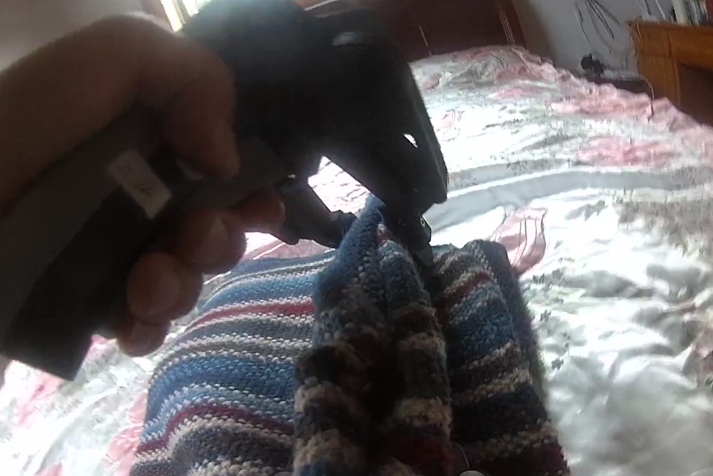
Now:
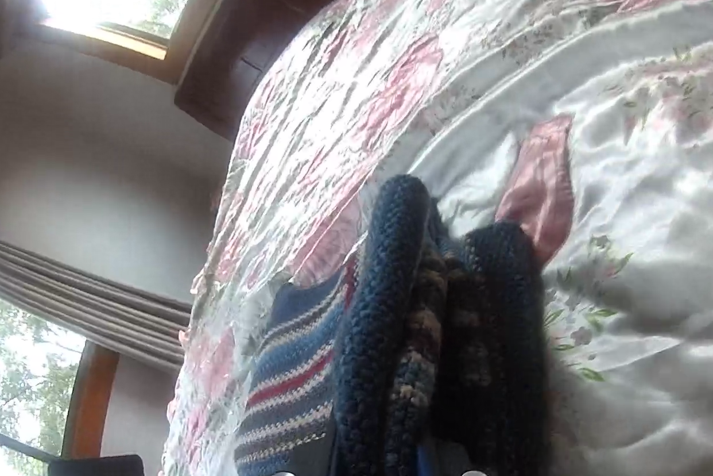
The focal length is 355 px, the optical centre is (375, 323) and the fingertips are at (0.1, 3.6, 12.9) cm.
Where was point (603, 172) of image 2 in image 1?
[568, 233]
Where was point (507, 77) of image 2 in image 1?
[506, 178]
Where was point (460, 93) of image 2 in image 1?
[465, 178]
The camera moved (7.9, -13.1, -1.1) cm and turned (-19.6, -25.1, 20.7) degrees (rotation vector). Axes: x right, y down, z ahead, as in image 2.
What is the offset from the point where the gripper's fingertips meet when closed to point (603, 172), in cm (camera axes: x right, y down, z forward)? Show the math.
Match in image 1: (568, 233)
Lens distortion: too large to triangulate
Estimated depth ≈ 13.3 cm
Right of the camera ≈ 10.9 cm
Down from the camera ≈ -7.2 cm
From the fingertips = (right, down, depth) - fingertips = (10.9, -7.2, 13.3) - (0.1, 3.6, 12.9) = (10.8, -10.8, 0.4) cm
If I closed now, would that point be between the fingertips? no
